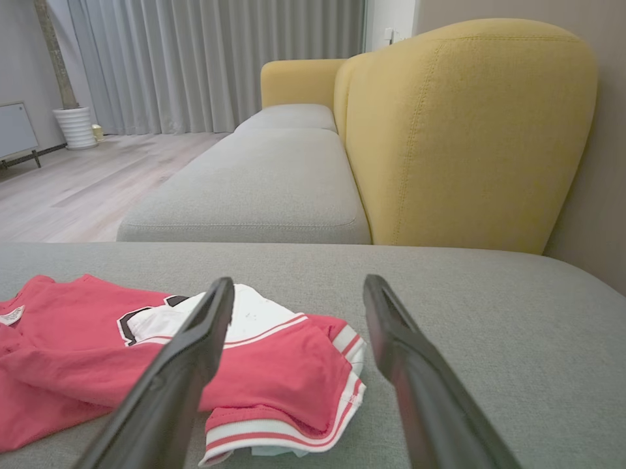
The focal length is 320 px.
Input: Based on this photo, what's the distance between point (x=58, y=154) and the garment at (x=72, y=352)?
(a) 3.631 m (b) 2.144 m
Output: a
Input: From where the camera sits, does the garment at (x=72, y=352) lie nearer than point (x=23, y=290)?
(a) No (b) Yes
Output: b
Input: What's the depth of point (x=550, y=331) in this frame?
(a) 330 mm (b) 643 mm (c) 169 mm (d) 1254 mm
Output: a
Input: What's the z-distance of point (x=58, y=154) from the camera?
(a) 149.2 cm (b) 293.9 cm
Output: b
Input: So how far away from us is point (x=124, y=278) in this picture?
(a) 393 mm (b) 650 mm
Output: a
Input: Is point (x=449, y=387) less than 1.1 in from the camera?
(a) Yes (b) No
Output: b
